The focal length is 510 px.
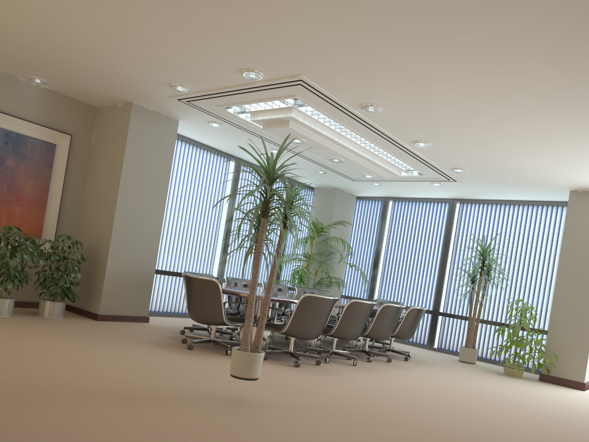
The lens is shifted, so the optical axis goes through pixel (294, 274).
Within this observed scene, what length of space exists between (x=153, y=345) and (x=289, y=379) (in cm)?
173

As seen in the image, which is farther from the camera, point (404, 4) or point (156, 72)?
point (156, 72)

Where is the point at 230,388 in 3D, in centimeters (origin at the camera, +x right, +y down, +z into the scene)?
(-54, 96, 429)

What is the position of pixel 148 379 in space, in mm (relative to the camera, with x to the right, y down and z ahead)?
(-1195, 853, 4142)

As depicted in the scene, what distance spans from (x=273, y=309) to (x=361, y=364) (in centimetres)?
139

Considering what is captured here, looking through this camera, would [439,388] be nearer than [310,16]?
No

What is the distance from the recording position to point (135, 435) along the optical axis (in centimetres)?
284

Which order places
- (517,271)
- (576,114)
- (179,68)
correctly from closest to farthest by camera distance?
(576,114) → (179,68) → (517,271)

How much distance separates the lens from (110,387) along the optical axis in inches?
147

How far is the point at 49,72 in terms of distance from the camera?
628 cm

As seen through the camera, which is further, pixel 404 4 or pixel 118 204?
pixel 118 204

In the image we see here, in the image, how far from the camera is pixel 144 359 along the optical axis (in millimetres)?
4873

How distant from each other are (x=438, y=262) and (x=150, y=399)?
7812 millimetres

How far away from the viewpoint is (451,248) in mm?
10123

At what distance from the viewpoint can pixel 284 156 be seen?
8746 mm

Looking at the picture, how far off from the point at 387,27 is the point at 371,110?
5.87 ft

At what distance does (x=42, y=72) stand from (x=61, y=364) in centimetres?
409

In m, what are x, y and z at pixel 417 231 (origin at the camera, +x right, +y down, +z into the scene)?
(2.57, -0.91, 10.61)

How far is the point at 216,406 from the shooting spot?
368 cm

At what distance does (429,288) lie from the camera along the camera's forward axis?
10329 millimetres

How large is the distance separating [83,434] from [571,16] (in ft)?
13.2

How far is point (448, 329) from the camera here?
10.0 m

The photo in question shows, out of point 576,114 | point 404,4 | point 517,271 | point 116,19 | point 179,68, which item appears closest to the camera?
point 404,4
